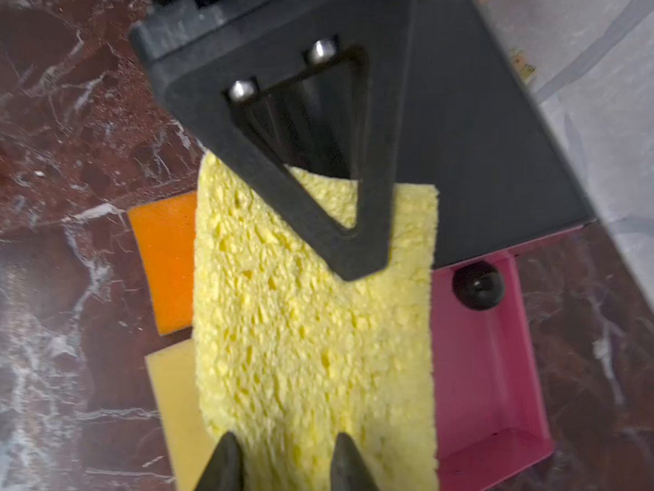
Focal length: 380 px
Input: what in-plane offset gets the end effector aligned with the pale yellow sponge at column 311, row 347 in the wrist cam view
Answer in mm. Just the number. Positive means right and up.
Output: [+7, +15]
Input: Where is the orange sponge at column 162, row 221 left-right relative to the gripper fingers, and how far, in mm? Just the number. Count right as positive.
Output: -115
Input: teleop check: sideways distance from claw to the pink plastic drawer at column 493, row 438, in mm? Just the number. Use signs: + is right.
Output: +189
Input: Is the orange sponge at column 162, row 221 still farther away than 400 millimeters along the line the tool tip is pointing? Return a boolean.
Output: false
